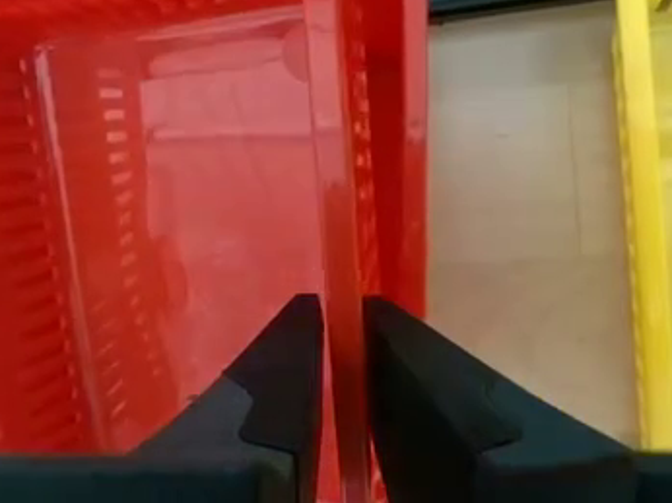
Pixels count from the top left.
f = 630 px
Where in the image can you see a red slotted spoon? not found
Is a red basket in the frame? yes
